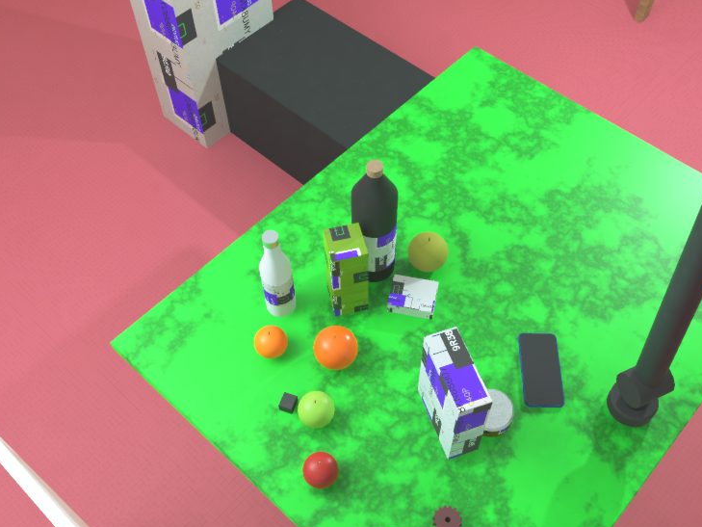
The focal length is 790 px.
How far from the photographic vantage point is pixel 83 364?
7.688 feet

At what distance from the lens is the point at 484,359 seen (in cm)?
153.2

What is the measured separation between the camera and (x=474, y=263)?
165.9 centimetres

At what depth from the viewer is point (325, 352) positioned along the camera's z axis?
147.2cm

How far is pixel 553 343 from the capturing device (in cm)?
154.0

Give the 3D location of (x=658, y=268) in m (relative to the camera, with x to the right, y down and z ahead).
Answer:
(0.639, 0.010, 1.645)

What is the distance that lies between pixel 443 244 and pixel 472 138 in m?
0.372

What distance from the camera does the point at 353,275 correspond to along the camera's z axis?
58.42 inches

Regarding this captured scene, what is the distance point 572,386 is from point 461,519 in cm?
34.0

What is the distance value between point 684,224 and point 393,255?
0.647 meters

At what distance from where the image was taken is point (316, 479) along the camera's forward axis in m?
1.355

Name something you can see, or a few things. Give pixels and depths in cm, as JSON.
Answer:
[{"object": "block", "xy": [288, 403], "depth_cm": 146.5}, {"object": "bottle", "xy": [276, 276], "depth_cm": 147.7}, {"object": "phone", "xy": [540, 370], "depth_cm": 150.8}, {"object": "gear", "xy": [444, 525], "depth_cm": 133.9}]

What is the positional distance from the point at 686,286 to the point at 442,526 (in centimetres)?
56.1

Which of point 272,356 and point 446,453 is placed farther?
point 272,356

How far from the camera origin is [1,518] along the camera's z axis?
2093 millimetres

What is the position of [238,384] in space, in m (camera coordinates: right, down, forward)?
(-0.214, 0.230, 1.511)

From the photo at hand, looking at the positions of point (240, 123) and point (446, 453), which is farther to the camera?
point (240, 123)

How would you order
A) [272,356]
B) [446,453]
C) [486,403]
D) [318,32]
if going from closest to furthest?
[486,403] < [446,453] < [272,356] < [318,32]
